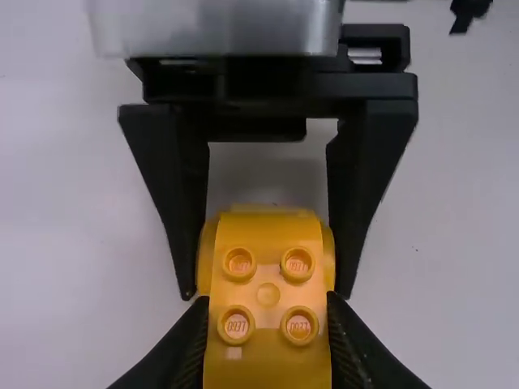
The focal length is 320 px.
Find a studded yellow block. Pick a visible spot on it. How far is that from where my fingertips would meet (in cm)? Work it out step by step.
Where the fingertips would meet: at (268, 312), depth: about 9.5 cm
Studded yellow block: at (265, 271), depth: about 8.9 cm
Ahead = object depth - fingertip depth = 8.9 - 9.5 = -0.6 cm
Right of the fingertips: about -0.1 cm
Down from the fingertips: about -1.4 cm
Distance = sqrt(ahead^2 + right^2 + down^2) = sqrt((-0.6)^2 + (-0.1)^2 + (-1.4)^2) = 1.5 cm
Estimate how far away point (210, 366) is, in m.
0.079
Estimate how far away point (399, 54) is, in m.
0.111
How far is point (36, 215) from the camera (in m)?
0.168
